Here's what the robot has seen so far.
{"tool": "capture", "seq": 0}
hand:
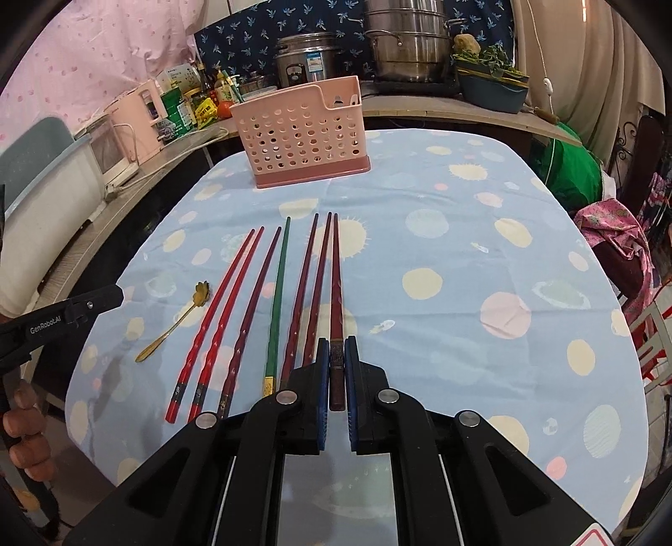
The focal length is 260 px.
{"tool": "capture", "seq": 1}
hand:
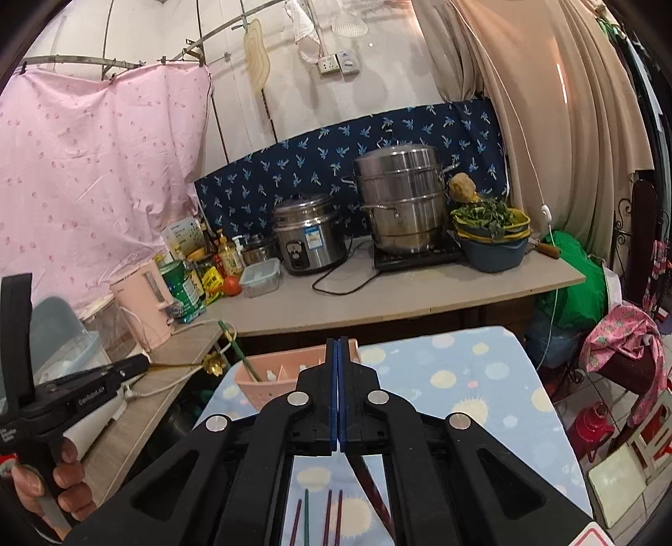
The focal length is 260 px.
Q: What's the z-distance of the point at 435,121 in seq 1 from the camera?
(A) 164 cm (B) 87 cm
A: B
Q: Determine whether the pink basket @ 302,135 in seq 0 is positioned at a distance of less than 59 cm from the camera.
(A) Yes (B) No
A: A
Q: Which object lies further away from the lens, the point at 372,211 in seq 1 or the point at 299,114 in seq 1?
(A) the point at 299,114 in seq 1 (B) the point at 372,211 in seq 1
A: A
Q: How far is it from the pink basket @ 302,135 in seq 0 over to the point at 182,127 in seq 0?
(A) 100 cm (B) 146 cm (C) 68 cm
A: C
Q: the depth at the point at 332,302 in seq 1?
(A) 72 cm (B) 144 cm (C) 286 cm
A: A
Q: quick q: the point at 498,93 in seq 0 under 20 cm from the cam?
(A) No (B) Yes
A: A
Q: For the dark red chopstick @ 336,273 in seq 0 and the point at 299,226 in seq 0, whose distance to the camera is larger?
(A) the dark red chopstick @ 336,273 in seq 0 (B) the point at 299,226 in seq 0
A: B
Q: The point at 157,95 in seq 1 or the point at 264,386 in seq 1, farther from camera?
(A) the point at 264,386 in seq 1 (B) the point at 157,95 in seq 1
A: B
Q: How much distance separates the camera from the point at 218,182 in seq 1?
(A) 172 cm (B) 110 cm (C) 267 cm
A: B
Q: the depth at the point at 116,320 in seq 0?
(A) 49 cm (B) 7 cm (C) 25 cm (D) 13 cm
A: C
